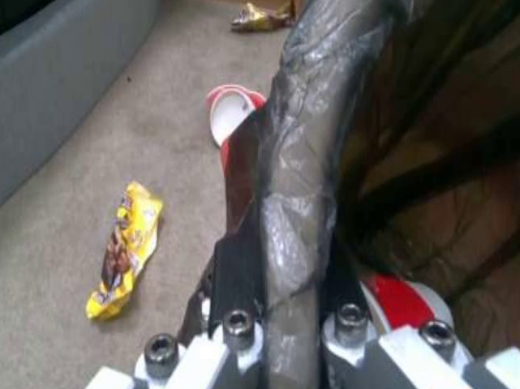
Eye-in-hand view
Question: How far away from the viewer does the yellow wrapper near 131,245 sit?
1. 1.03m
2. 0.60m
3. 0.20m
4. 0.35m
Answer: 2.

Question: Planning a pinch grasp on the yellow wrapper near 131,245: how wide is it?
1. 0.09m
2. 0.06m
Answer: 2.

